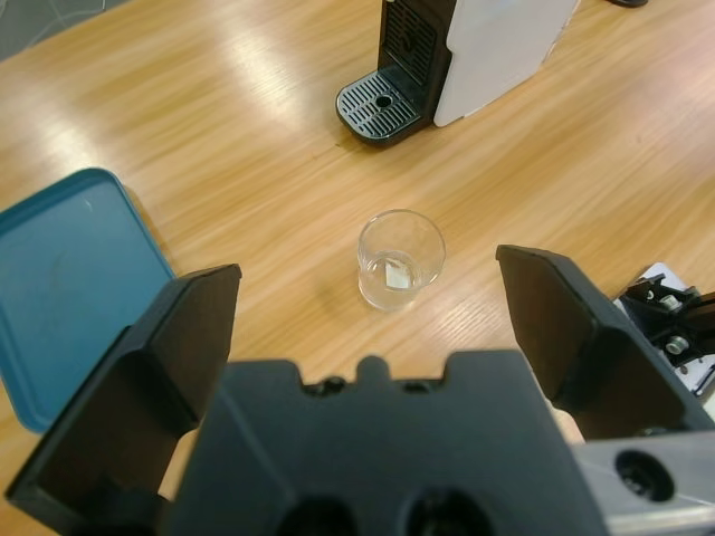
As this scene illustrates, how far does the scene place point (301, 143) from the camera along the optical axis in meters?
0.387

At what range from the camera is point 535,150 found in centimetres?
40.2

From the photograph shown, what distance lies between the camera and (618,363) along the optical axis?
0.071 metres

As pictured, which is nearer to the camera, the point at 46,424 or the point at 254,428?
the point at 254,428

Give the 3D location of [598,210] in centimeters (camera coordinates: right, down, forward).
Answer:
(27.0, -9.1, 38.2)

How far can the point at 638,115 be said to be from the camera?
0.428 m

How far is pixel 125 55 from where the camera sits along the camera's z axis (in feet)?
1.353

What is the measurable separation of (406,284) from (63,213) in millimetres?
367

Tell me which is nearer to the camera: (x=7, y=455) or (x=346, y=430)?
(x=346, y=430)

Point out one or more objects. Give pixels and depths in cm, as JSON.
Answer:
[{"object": "tumbler", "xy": [401, 260], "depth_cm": 34.8}]

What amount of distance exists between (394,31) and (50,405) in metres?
0.481

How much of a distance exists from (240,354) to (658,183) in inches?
20.44

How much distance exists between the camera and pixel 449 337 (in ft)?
1.084

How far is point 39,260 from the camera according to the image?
32.8 cm

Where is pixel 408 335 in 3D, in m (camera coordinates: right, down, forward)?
(0.043, 0.046, 0.328)

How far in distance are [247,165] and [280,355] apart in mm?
217

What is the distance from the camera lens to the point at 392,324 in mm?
331

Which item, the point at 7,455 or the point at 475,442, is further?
the point at 7,455
